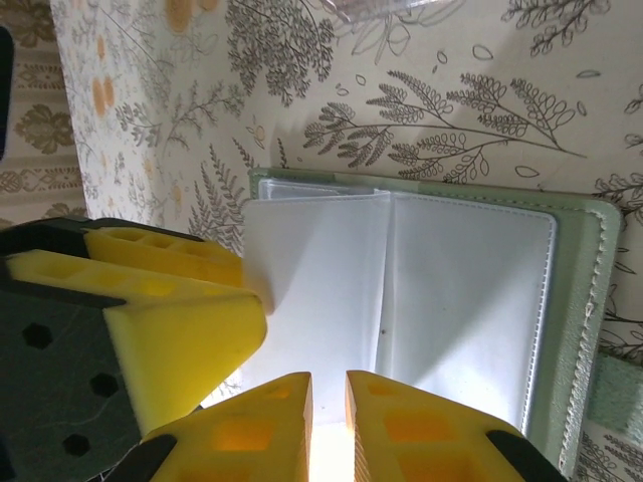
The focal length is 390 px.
The spot at pixel (227, 277) appears at a camera distance of 0.131 m.
The spot at pixel (68, 250) appears at a camera distance of 0.130 m.
The spot at pixel (168, 389) appears at a camera distance of 0.091 m.
The spot at pixel (230, 276) appears at a camera distance of 0.131 m.
